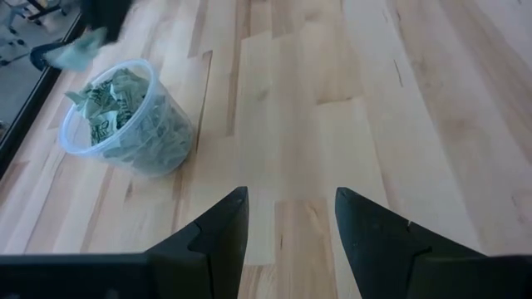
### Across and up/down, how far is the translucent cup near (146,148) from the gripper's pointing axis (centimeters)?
left by 11.9 centimeters, then down by 2.3 centimeters

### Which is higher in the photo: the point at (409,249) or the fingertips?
the fingertips

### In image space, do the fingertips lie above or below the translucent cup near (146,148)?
below

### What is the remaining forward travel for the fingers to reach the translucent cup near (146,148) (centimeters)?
13.0 centimeters

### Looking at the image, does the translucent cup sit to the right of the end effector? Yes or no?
no

